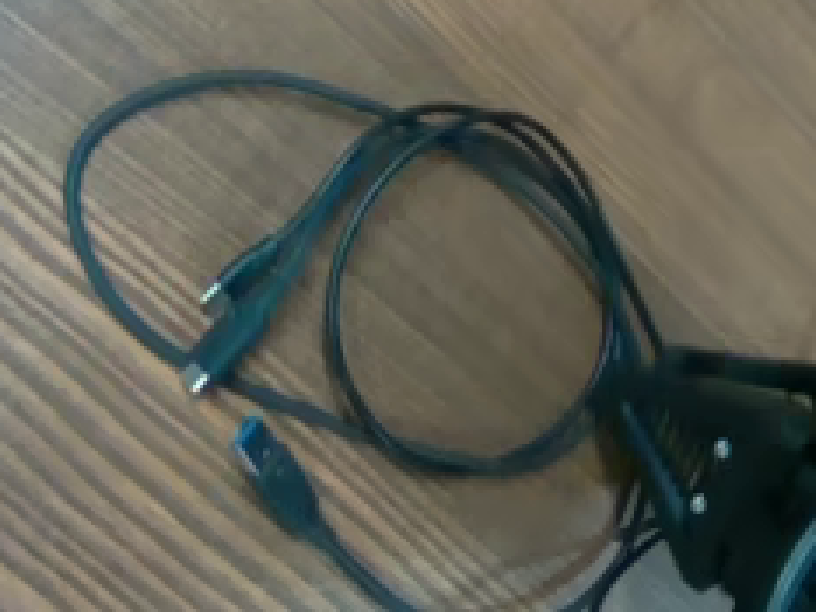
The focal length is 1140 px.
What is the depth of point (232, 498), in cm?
33.4
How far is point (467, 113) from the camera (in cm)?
39.5
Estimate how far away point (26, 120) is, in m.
0.318
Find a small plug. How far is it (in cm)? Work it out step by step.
Location: (271, 466)
Edge pixels: (238, 431), (315, 527)
Span in pixels = √((315 − 238)² + (527 − 431)²) = 123 px
Actual span ≈ 3.7 cm
Distance from the camera = focal length × actual span / span in pixels = 1140 × 3.7 / 123 = 34.3 cm
